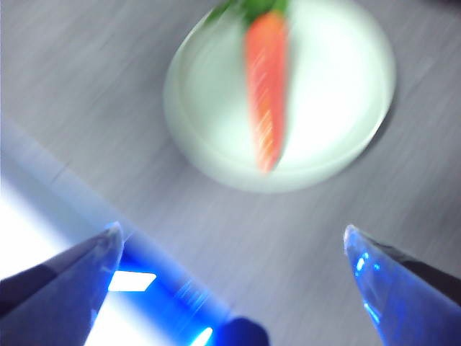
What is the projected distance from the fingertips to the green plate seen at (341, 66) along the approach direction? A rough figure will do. 0.21 m.
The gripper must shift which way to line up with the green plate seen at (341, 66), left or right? Right.
